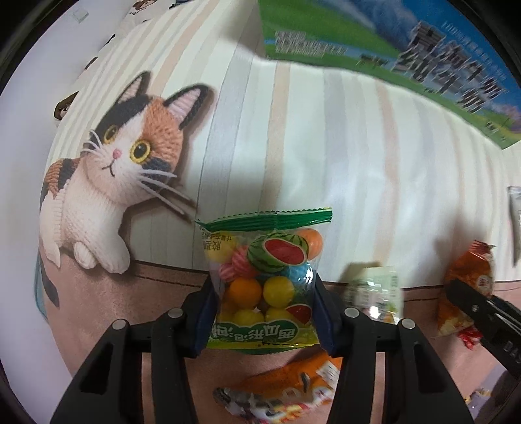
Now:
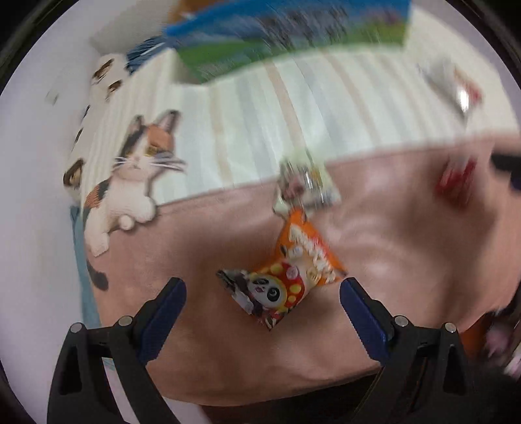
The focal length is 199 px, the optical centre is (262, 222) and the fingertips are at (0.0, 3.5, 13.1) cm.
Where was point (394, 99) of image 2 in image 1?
[483, 217]
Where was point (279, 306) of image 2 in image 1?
out of view
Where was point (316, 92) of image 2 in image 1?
[430, 168]
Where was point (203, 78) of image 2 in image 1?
[273, 49]
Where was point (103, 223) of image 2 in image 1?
[57, 229]
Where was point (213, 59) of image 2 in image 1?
[308, 31]
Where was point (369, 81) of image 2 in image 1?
[475, 182]
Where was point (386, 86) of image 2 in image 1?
[483, 197]
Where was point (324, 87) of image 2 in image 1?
[438, 164]
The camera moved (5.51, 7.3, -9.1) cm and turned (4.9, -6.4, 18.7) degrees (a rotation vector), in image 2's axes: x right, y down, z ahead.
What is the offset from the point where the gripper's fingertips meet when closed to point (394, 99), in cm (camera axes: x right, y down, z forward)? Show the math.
In image 1: (483, 217)
Lens distortion: too large to triangulate
Depth ~ 16.2 cm
Right of the camera ~ 15.5 cm
Down from the camera ~ -14.5 cm
Offset = (right, down, depth) - fingertips = (15.5, -14.5, 16.2) - (0.0, 3.5, 13.1) = (15.5, -18.0, 3.1) cm
Is that point where the fingertips would close? no
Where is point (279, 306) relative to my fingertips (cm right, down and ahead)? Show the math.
In image 1: out of view, so can't triangulate
Depth ~ 16.8 cm
Right of the camera ~ 1.5 cm
Down from the camera ~ 7.5 cm
Offset = (right, down, depth) - fingertips = (1.5, 7.5, 16.8) - (0.0, 3.5, 13.1) = (1.5, 4.0, 3.7) cm
Is that point where the fingertips would close? no
